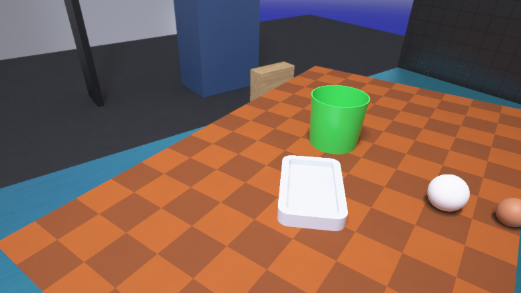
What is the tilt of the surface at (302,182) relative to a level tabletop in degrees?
0°
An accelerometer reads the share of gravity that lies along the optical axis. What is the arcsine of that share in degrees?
31°
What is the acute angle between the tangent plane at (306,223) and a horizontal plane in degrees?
90°
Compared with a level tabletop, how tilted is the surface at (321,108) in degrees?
86°
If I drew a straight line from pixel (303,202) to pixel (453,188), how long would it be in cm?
15.3 cm
